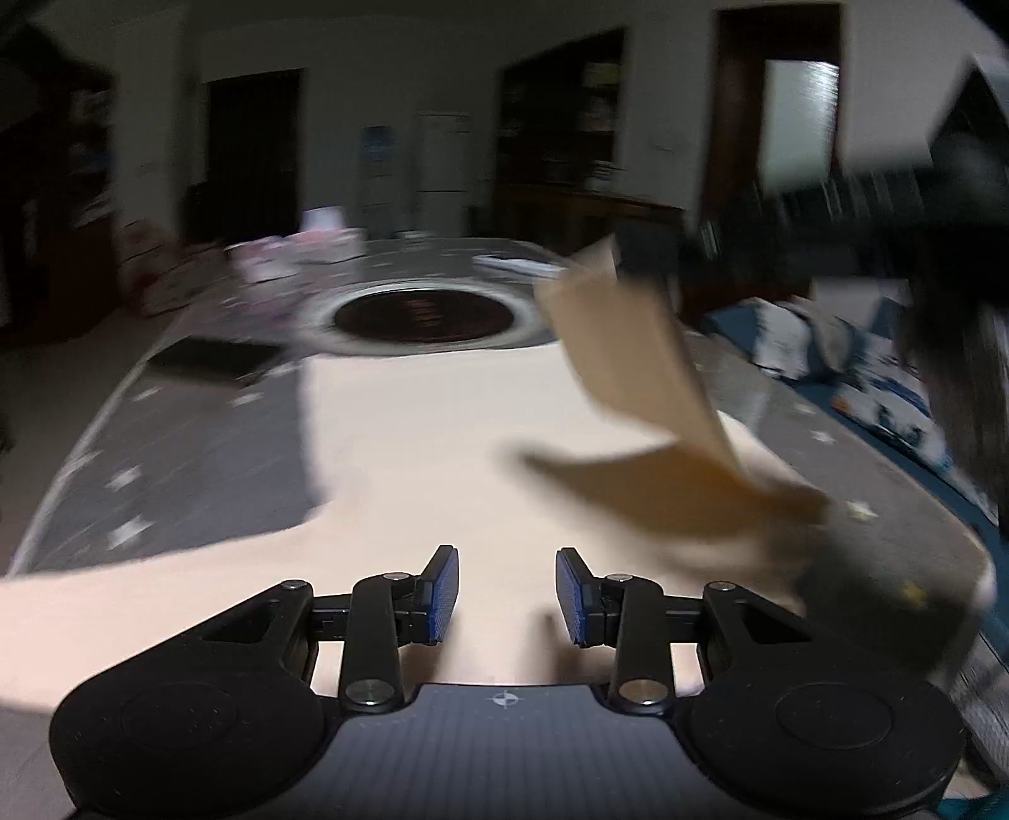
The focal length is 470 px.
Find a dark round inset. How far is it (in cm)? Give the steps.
Location: (418, 314)
Edge pixels: (333, 315), (514, 315)
Size in the image = 514 - 333 = 181 px
Real size: about 22.5 cm
Distance = focal length * real size / size in the image = 470 * 22.5 / 181 = 58.4 cm
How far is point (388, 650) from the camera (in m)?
0.07
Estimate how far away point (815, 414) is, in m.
0.41
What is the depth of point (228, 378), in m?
0.36
